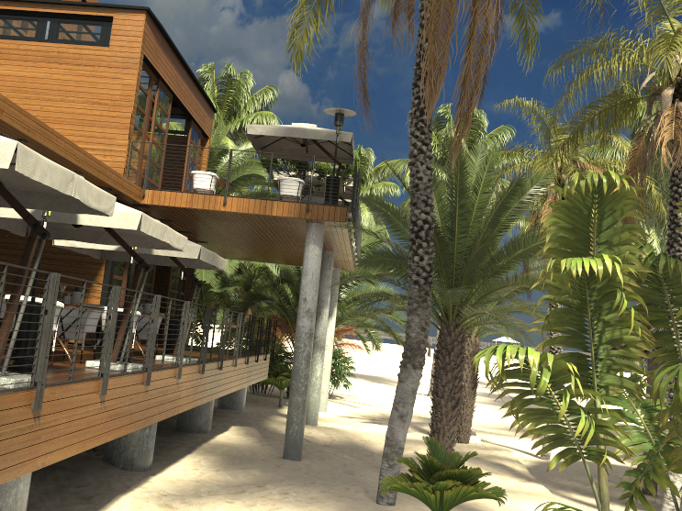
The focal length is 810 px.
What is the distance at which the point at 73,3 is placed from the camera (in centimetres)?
1671

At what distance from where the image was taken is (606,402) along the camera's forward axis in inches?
319

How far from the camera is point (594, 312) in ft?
21.0

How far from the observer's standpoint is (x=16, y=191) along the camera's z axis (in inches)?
324

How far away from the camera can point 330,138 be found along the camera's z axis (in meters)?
17.9

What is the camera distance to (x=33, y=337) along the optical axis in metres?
8.42

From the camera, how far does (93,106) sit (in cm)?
1657

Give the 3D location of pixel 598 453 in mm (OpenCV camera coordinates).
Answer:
(2005, 1546, 6559)

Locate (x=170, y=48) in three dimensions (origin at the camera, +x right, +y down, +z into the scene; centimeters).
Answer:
(-404, -491, 1890)

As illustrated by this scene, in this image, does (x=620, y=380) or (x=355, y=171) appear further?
(x=355, y=171)

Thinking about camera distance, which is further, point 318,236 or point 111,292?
point 318,236

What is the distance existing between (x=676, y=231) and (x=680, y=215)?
0.93 ft

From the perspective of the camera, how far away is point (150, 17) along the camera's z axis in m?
17.1

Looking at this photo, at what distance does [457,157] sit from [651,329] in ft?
16.4

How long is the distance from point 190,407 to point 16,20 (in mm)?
9595

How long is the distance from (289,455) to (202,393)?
3126 millimetres

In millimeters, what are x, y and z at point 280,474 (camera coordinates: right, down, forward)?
(-1077, 3867, 14517)

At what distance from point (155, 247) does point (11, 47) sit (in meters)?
8.02

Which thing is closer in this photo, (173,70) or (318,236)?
(318,236)

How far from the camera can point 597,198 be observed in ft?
20.7

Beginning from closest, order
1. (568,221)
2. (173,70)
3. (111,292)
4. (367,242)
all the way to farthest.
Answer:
(568,221), (111,292), (173,70), (367,242)

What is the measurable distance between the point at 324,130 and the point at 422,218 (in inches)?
216

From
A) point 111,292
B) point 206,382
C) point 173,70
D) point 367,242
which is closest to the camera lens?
point 111,292
